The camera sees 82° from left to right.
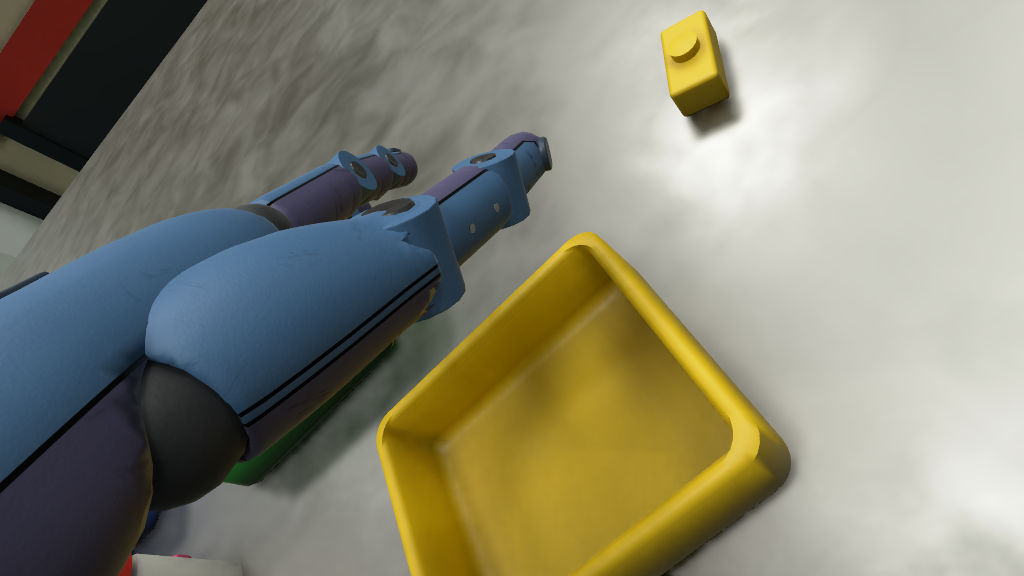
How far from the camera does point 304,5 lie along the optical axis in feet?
2.15

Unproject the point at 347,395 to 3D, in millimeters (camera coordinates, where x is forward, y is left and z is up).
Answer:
(314, 88, -58)

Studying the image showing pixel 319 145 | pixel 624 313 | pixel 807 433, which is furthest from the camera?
pixel 319 145

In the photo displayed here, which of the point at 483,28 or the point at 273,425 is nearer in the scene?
the point at 273,425

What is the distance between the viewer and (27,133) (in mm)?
2129

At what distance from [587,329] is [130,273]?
169mm

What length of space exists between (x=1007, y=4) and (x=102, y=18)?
2551 millimetres

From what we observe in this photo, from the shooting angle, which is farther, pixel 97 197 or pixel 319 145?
pixel 97 197

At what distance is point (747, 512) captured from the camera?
0.17 meters

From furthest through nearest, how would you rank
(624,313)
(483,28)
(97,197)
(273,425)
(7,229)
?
1. (7,229)
2. (97,197)
3. (483,28)
4. (624,313)
5. (273,425)

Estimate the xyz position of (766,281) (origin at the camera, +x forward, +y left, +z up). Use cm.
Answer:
(19.7, -8.5, 0.2)

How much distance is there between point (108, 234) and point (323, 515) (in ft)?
2.27

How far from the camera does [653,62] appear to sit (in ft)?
0.90

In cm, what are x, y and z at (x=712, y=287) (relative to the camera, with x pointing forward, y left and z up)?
(20.8, -7.1, 0.0)

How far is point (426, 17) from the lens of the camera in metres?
0.45

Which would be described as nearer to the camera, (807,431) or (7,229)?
(807,431)

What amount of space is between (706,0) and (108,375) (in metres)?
0.28

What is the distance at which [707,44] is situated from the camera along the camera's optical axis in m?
0.23

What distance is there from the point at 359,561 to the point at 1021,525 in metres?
0.23

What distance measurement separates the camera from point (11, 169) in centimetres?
223.5

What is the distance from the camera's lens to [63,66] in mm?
2061

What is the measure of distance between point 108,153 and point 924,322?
1.21 m

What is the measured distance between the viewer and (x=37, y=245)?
3.547ft
